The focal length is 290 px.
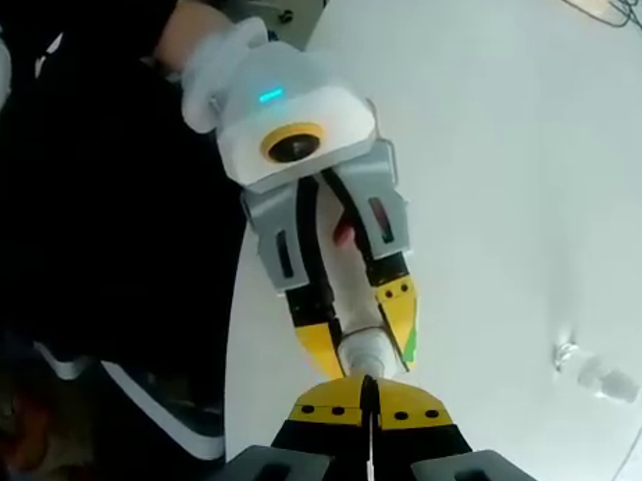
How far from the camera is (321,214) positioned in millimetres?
235

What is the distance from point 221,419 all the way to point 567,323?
15.99 inches

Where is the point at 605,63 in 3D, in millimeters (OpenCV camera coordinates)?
(358, -245, 194)

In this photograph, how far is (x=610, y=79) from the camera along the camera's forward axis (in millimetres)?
194

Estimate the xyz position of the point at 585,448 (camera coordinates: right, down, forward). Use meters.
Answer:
(0.310, 0.273, 0.182)

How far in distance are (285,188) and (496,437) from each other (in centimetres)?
30.0

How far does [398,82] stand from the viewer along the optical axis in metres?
0.24

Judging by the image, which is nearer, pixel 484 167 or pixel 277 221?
pixel 277 221

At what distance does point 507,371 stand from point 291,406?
0.20 metres

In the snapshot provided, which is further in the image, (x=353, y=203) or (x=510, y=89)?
(x=510, y=89)

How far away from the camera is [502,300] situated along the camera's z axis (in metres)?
0.21

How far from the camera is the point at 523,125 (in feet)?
0.71

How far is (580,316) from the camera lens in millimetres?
199

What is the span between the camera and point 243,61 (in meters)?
0.11

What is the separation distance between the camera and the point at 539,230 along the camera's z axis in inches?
8.33

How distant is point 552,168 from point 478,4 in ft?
0.71

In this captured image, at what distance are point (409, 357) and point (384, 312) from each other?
0.101 ft

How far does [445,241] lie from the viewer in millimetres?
226

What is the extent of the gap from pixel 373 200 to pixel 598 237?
0.25 m

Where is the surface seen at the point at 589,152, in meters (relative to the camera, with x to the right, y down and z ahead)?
(0.275, -0.096, 0.202)
